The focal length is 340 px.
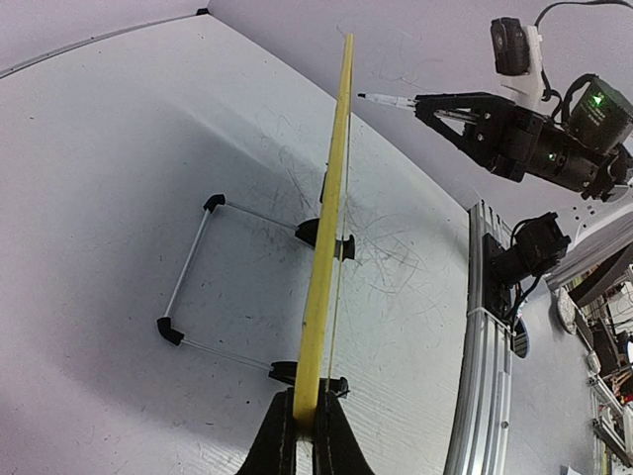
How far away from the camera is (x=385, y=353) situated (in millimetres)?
345

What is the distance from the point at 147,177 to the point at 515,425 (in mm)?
591

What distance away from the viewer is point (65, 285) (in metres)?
0.219

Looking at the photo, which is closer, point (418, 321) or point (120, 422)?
point (120, 422)

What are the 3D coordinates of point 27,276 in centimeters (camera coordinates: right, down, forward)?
(-22.5, 3.6, 20.4)

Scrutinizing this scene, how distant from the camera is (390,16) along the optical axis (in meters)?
0.521

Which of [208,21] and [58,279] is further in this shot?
[208,21]

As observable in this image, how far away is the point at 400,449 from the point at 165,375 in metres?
0.238

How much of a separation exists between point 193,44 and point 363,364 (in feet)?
1.823

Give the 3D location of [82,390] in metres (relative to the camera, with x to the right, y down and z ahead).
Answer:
(-0.162, 0.114, 0.187)

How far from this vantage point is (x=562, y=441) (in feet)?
1.369

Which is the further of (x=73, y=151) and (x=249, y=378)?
(x=73, y=151)

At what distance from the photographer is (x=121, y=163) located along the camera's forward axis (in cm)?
30.7

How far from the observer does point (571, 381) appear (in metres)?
0.538

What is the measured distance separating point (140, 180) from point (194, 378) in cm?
19.9

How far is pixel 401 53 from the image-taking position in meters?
0.558

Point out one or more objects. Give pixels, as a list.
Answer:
- thin wire stand [188, 265]

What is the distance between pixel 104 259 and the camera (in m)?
0.249
